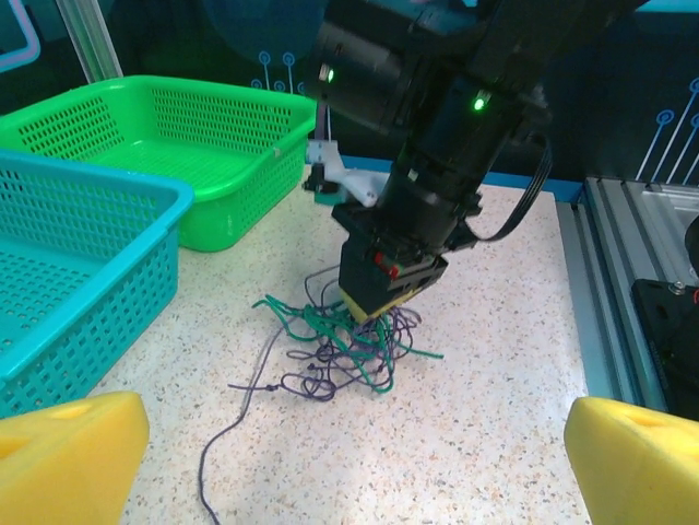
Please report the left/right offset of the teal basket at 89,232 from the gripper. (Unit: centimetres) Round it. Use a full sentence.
To line the gripper up with the teal basket at 89,232, it needs to move 27 cm left.
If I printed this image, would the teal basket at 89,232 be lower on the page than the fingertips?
No.
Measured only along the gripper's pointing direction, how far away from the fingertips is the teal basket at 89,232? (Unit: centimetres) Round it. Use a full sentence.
In the pointing direction, the distance still to close between the jaws and the teal basket at 89,232 is 32 cm.
